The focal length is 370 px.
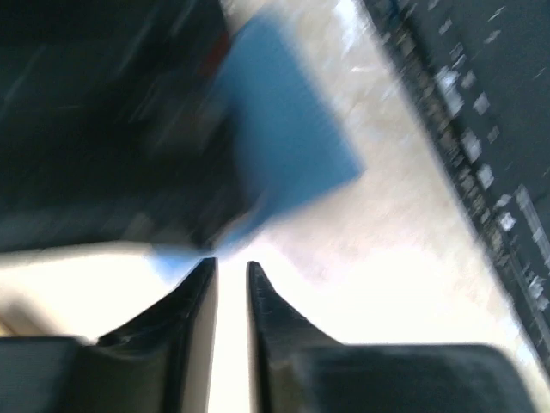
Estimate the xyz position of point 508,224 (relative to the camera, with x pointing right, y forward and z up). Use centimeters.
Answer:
(9.5, 15.6, -0.7)

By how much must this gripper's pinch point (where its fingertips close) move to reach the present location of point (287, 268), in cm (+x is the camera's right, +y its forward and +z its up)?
(2.4, 3.5, -0.5)

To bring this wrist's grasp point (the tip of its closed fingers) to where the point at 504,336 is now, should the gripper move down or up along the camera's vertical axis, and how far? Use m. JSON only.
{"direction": "down", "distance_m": 0.034}

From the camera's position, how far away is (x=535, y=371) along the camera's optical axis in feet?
0.574

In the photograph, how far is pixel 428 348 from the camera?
0.034 m

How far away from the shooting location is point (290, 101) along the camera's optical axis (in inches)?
5.44

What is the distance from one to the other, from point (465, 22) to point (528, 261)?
9.8 centimetres

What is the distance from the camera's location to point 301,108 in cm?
13.9

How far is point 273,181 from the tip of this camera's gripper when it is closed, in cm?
3.9

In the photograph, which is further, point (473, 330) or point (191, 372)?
point (473, 330)

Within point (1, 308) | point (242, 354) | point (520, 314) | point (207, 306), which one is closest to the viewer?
point (207, 306)

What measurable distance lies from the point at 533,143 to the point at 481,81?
3.1 centimetres

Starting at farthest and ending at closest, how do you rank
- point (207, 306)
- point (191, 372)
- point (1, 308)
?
1. point (1, 308)
2. point (207, 306)
3. point (191, 372)

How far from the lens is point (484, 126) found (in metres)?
0.147

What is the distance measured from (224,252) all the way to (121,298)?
7.2 centimetres

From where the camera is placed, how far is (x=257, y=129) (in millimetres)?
139

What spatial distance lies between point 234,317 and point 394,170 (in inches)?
4.31

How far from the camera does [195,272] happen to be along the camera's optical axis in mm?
126

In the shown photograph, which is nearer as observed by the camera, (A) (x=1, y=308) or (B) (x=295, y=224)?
(B) (x=295, y=224)

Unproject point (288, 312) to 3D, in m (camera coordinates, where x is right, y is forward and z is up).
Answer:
(0.003, 0.092, -0.027)

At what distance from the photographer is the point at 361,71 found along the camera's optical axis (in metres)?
0.152

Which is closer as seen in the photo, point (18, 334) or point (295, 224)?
point (295, 224)

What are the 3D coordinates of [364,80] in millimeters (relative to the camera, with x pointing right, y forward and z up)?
(36, 153, 51)

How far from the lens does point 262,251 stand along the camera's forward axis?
0.182m

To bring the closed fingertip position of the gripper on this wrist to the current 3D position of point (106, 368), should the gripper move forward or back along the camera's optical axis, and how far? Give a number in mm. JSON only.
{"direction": "back", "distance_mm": 108}

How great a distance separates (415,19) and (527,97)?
50 millimetres
